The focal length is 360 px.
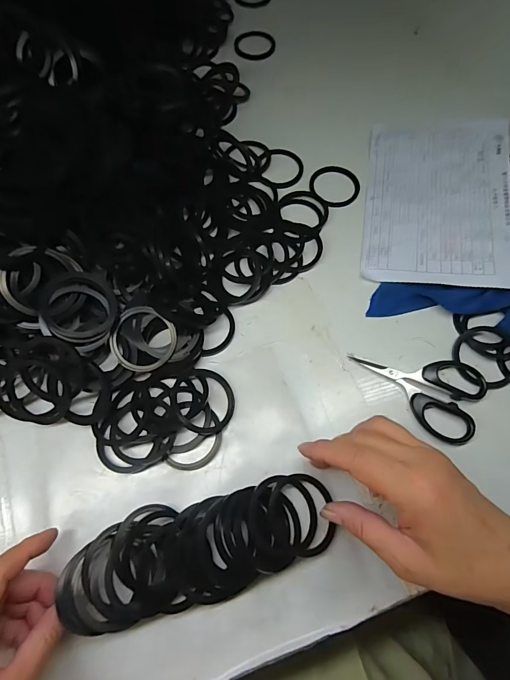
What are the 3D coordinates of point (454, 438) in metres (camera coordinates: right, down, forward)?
(0.169, 0.084, 0.308)

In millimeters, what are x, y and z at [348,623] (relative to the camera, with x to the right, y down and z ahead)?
(67, 203, 260)

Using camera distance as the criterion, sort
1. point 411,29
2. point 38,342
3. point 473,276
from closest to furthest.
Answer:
point 38,342, point 473,276, point 411,29

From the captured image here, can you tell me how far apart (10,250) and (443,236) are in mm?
395

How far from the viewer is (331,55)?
493 mm

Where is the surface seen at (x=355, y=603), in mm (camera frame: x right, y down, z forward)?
(74, 193, 266)

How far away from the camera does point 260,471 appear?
300 millimetres

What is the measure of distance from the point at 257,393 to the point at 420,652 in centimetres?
33.4

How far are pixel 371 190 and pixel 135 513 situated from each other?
39.4cm

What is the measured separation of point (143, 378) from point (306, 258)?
19.9 cm

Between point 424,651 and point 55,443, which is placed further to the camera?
point 424,651

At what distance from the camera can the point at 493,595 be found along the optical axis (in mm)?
197

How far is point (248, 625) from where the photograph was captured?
259mm

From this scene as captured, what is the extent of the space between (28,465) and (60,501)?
42mm

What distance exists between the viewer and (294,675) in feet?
1.129

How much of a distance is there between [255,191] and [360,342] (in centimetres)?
19.9

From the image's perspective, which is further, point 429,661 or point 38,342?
point 429,661

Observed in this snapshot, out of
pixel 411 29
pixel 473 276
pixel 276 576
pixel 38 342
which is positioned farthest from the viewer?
pixel 411 29

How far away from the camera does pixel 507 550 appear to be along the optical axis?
0.663ft

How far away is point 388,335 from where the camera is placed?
347 millimetres

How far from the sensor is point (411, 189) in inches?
15.70

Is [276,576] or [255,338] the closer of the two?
[276,576]

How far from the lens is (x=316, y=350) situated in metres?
0.341
